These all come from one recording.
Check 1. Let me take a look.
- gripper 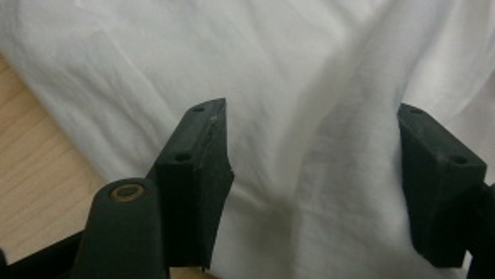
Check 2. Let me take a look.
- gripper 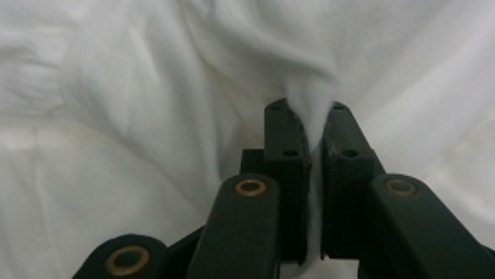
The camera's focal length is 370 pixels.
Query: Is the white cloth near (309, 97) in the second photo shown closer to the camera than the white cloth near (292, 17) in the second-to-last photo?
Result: yes
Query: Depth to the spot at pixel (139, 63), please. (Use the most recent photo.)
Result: about 13.9 cm
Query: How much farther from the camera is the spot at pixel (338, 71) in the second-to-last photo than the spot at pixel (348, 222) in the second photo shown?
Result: 5.3 cm
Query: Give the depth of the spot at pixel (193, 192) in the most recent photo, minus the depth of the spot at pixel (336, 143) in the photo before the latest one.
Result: 2.6 cm
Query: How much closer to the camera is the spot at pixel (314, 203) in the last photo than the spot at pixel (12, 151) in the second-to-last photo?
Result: 4.7 cm
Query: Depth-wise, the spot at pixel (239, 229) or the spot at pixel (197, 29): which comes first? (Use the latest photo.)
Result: the spot at pixel (239, 229)
